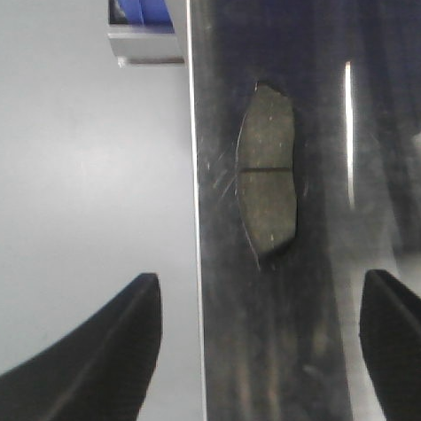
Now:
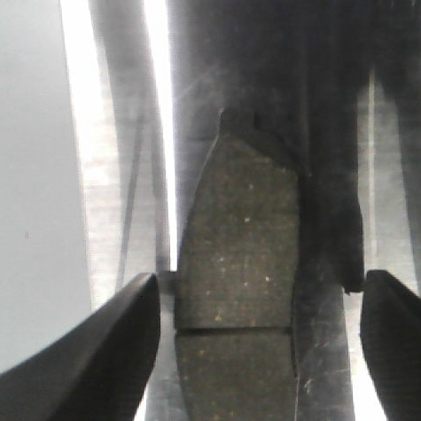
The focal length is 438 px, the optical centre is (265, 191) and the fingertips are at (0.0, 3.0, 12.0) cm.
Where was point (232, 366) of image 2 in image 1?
[265, 186]
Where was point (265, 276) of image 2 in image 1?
[279, 143]
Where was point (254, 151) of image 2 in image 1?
[273, 90]
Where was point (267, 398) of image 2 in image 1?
[283, 201]
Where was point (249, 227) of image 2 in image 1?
[271, 121]
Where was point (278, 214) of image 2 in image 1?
[284, 115]
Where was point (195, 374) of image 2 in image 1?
[248, 191]
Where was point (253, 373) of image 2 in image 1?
[275, 189]
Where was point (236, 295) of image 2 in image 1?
[266, 152]
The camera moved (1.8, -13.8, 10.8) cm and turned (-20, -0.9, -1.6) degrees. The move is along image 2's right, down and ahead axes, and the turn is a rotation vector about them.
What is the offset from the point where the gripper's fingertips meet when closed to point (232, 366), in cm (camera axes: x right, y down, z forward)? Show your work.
Match in image 1: (265, 186)
Lens distortion: small
Corrected for the turn = (265, 186) rotated by (20, 0.9, 1.6) degrees = (275, 26)
Parallax in y = 26 − 366 = -340 px
Pixels from centre = 26 − 191 = -165 px
Depth = (focal length × move down − pixels from centre × move ahead) / parallax = (438 × (-13.8) − (-165) × 10.8) / (-340) = (-6044.4 − (-1782)) / (-340) = -4262.4 / (-340) = 12.5 cm
Right of the camera = (x − centre x) × depth / focal length = (232 − 265) × 12.5 / 438 = -0.9 cm
Down from the camera = (y − centre y) × depth / focal length = (366 − 191) × 12.5 / 438 = 5.0 cm
Offset = (right, down, depth) − fingertips = (-0.9, 5.0, 12.5) − (0.0, 3.0, 12.0) = (-0.9, 2.0, 0.5) cm
Would closing now pinch that exact spot? no
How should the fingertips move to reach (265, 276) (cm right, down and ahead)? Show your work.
Match in image 1: (279, 143)
Lens distortion: small
Corrected for the turn = (279, 143) rotated by (20, 0.9, 1.6) degrees = (292, -25)
Parallax in y = -25 − 276 = -301 px
Pixels from centre = -25 − 191 = -216 px
Depth = (focal length × move down − pixels from centre × move ahead) / parallax = (438 × (-13.8) − (-216) × 10.8) / (-301) = (-6044.4 − (-2332.8)) / (-301) = -3711.6 / (-301) = 12.3 cm
Right of the camera = (x − centre x) × depth / focal length = (265 − 265) × 12.3 / 438 = 0.0 cm
Down from the camera = (y − centre y) × depth / focal length = (276 − 191) × 12.3 / 438 = 2.4 cm
Offset = (right, down, depth) − fingertips = (0.0, 2.4, 12.3) − (0.0, 3.0, 12.0) = (0.0, -0.6, 0.3) cm
Would closing now pinch that exact spot? yes
